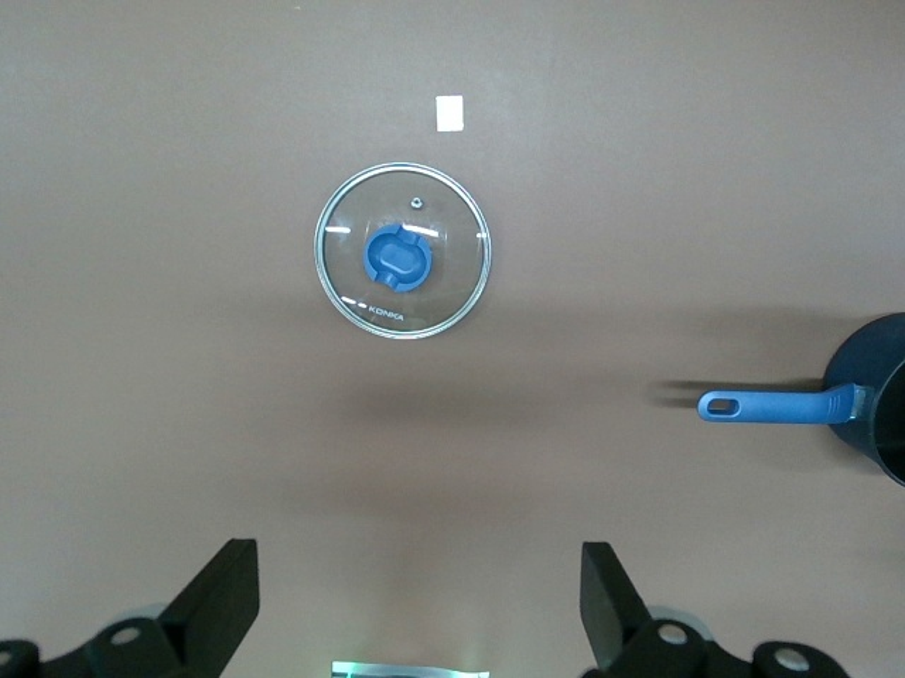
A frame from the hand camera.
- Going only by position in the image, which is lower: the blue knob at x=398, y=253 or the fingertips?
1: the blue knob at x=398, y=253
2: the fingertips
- 2: the fingertips
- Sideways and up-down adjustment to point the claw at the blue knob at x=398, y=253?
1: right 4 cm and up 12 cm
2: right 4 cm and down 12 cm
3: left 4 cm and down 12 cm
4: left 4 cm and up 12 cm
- 4: left 4 cm and up 12 cm
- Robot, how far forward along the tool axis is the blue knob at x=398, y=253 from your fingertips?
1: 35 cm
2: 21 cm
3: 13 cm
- 1: 35 cm
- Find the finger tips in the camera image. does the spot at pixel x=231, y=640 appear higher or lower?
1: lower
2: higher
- 1: lower
